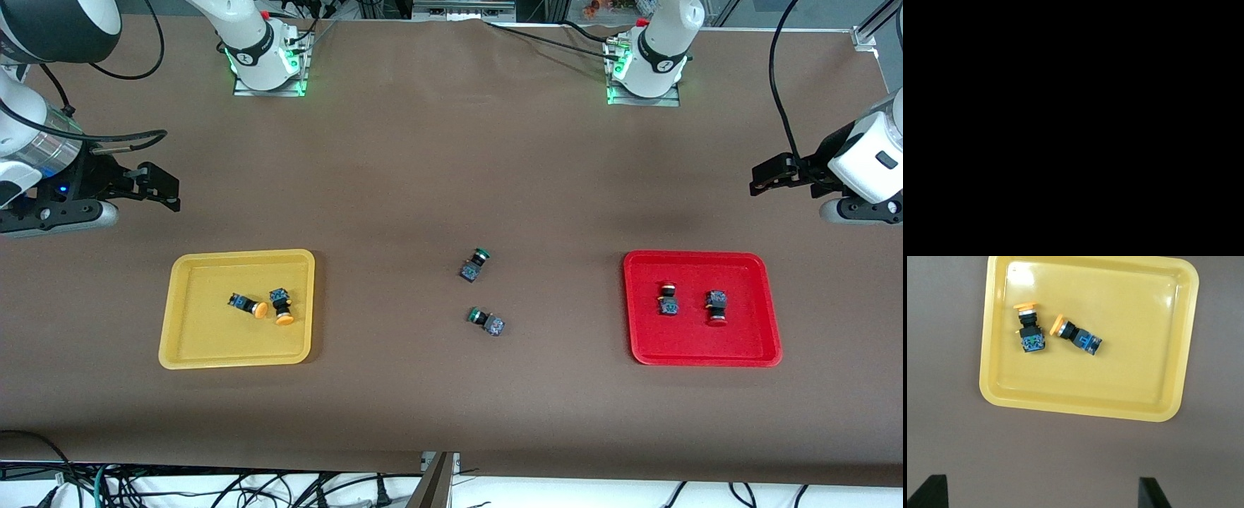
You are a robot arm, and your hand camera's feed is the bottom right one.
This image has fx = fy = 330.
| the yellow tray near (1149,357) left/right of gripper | right |
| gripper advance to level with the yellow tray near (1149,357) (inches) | 15.6 |
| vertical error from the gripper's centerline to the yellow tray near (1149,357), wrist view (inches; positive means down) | -1.2 |
